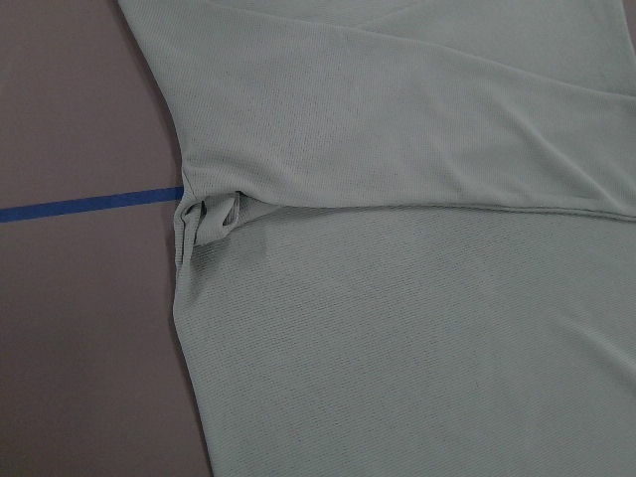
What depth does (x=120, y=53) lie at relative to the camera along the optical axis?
1.189ft

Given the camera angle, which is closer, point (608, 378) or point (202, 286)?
point (202, 286)

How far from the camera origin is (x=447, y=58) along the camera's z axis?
0.420 m

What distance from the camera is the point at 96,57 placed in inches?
14.07

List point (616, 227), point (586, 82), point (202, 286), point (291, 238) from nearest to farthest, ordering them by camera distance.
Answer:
point (202, 286), point (291, 238), point (616, 227), point (586, 82)

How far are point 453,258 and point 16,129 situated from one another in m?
0.341

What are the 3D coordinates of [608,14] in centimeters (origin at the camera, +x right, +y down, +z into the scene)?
(30.1, -23.5, 47.5)

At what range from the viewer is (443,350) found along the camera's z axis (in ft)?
1.143

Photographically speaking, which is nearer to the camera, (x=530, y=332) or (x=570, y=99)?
(x=530, y=332)

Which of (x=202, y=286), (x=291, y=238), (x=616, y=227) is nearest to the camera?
(x=202, y=286)

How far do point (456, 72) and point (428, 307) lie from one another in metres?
0.217

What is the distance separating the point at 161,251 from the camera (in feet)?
1.079

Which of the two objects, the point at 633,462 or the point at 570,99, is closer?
the point at 633,462

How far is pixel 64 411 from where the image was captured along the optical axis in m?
0.291

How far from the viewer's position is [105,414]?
0.295m

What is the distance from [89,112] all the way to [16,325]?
0.160 metres

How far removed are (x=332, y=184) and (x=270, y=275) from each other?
0.087 m

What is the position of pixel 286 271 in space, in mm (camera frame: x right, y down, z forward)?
(-24, 23, 342)

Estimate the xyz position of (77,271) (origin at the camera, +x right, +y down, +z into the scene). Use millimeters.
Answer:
(-164, 21, 314)

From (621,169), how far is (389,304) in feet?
0.863

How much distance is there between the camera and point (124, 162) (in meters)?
0.341

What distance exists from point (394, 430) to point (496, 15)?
391 mm

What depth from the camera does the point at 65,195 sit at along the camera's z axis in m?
0.326
